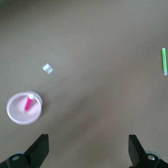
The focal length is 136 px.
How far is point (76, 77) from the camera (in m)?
0.54
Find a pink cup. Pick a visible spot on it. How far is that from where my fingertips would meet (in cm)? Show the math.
Where the fingertips would meet: pixel (89, 136), depth ~ 16.4 cm
Pink cup: pixel (13, 118), depth ~ 38.6 cm
Forward = object depth - fingertip depth = 38.6 - 16.4 = 22.2 cm
Right of the fingertips ~ -23.0 cm
Down from the fingertips ~ 3.2 cm
Total distance = sqrt(forward**2 + right**2 + down**2) = sqrt(22.2**2 + (-23.0)**2 + 3.2**2) = 32.1 cm
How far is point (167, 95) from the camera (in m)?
0.68
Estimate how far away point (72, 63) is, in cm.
53.2
